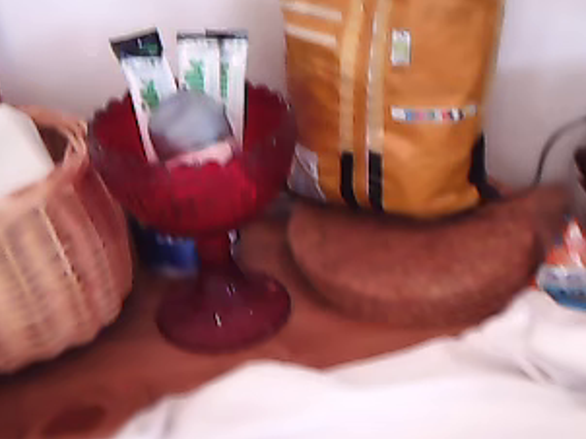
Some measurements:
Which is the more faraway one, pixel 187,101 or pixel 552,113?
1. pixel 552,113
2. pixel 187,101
1
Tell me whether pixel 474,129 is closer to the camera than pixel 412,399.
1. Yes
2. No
2
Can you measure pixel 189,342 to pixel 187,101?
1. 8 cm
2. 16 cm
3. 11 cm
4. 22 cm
2
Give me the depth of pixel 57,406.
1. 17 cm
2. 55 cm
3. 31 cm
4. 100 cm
2
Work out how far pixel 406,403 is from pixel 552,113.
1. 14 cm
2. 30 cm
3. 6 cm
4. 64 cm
2
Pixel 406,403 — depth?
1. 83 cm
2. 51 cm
2
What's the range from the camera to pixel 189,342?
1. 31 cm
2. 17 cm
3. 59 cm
3
